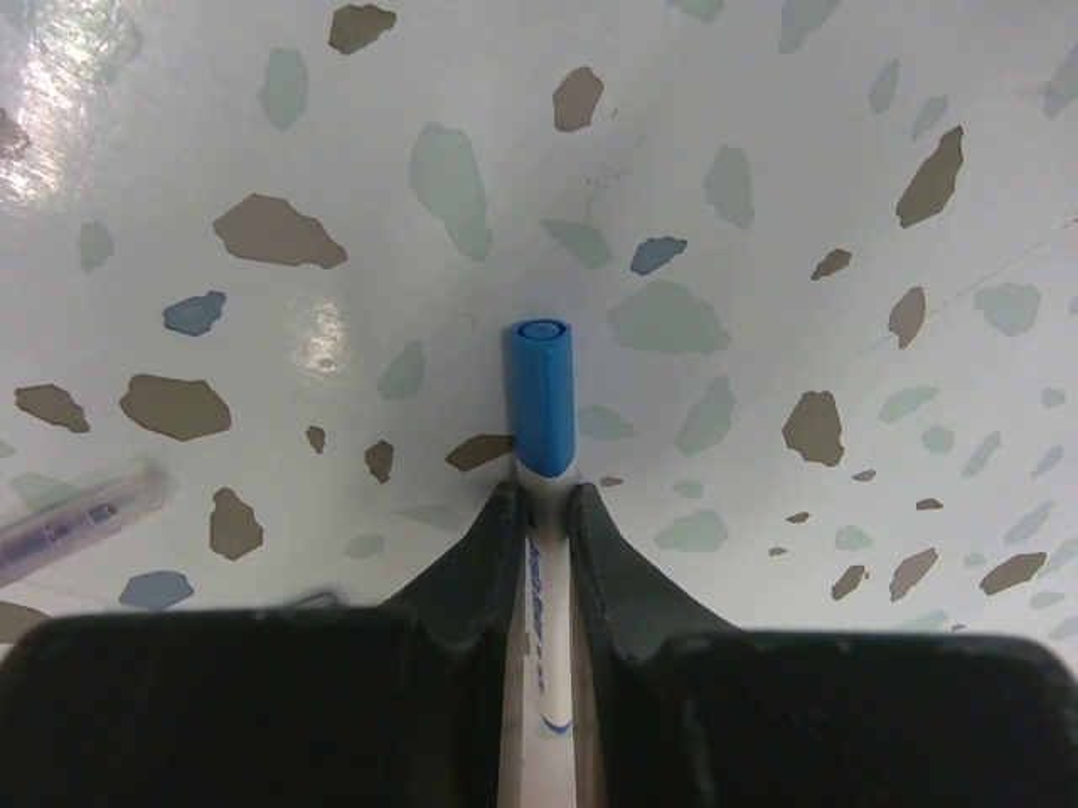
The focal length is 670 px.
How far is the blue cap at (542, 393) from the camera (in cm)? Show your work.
True size ~ 3.3 cm
Opposite edges: (540, 320), (546, 476)
Apparent size = sqrt((546 - 540)**2 + (476 - 320)**2) = 156 px
Depth = focal length * true size / apparent size = 670 * 3.3 / 156 = 14.2 cm
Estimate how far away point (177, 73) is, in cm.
9.7
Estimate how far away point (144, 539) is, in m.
0.140
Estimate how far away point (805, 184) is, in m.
0.125
